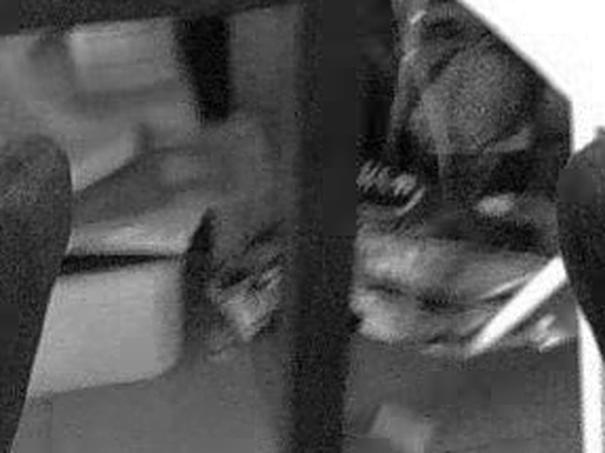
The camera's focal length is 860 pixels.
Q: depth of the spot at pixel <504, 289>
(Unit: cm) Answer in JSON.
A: {"value_cm": 93.3}
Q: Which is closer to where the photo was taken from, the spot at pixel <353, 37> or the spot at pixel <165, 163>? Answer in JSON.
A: {"value": "spot at pixel <353, 37>"}
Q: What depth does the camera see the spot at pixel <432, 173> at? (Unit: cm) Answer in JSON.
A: {"value_cm": 110.8}
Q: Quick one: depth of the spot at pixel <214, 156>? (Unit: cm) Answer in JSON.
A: {"value_cm": 106.6}
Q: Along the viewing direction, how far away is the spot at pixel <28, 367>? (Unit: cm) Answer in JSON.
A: {"value_cm": 9.0}
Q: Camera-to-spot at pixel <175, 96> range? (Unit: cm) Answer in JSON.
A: {"value_cm": 109.6}
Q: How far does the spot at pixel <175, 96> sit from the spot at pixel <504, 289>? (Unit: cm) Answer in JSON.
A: {"value_cm": 47.5}
